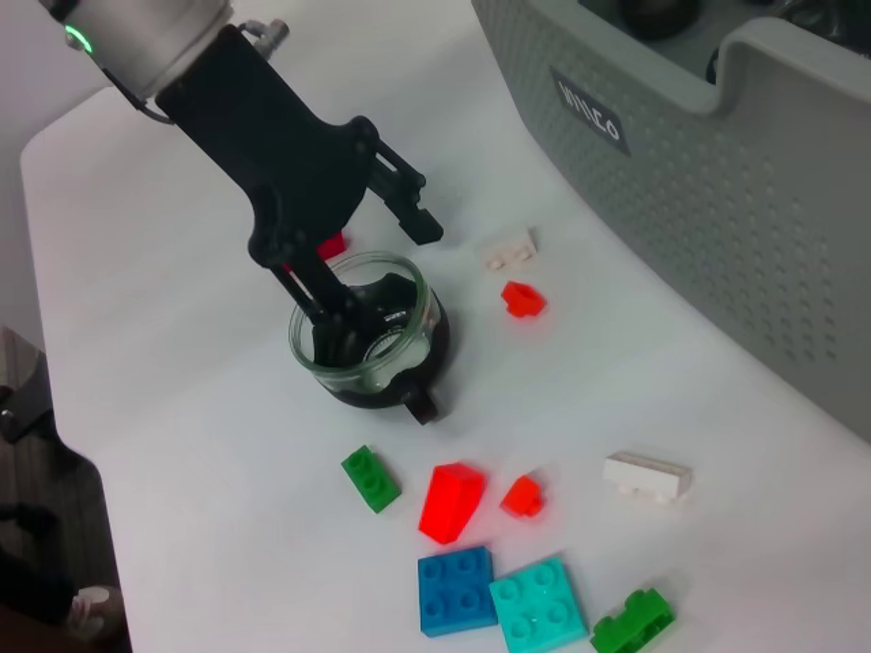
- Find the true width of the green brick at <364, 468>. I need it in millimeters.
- 16 millimeters
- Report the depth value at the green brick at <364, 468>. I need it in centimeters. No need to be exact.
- 40 centimeters
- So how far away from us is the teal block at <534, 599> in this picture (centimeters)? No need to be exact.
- 33 centimeters
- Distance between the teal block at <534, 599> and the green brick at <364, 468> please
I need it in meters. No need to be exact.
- 0.11 meters
